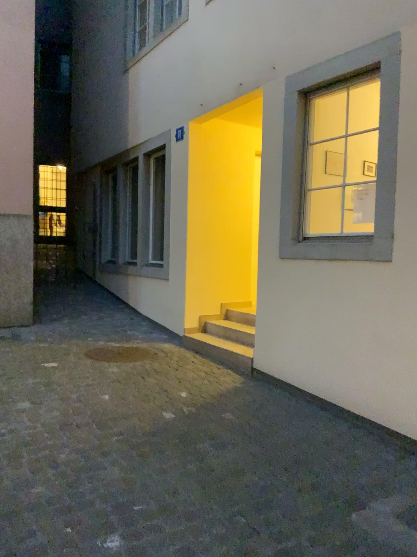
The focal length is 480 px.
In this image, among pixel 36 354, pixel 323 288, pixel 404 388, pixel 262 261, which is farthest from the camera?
pixel 36 354

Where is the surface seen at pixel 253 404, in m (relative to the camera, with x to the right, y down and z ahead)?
(0.35, 0.98, 3.74)

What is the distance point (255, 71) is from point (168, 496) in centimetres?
370

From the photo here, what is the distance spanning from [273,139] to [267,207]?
59 cm

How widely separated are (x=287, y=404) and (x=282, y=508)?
55.3 inches

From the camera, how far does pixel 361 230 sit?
3626 millimetres

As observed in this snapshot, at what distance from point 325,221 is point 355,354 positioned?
139cm

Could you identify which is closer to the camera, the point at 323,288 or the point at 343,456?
the point at 343,456

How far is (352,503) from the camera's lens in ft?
8.25

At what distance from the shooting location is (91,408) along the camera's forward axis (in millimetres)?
3387

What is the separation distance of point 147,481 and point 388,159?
255 cm

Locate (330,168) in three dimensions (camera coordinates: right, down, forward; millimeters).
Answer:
(1159, -1039, 4556)

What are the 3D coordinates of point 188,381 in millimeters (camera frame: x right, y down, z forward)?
(-177, 893, 4182)

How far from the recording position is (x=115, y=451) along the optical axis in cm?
282

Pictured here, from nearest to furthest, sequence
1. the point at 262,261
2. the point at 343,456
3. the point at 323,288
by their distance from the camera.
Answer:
the point at 343,456, the point at 323,288, the point at 262,261

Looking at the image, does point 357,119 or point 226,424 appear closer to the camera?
point 226,424

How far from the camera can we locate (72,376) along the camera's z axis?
4.02 meters

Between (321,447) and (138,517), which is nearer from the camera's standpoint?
(138,517)

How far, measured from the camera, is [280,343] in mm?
4195

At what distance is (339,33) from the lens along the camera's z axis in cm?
360

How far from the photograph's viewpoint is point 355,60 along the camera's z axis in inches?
138

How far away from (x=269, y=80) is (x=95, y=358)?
9.92 ft

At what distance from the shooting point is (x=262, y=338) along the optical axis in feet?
14.6
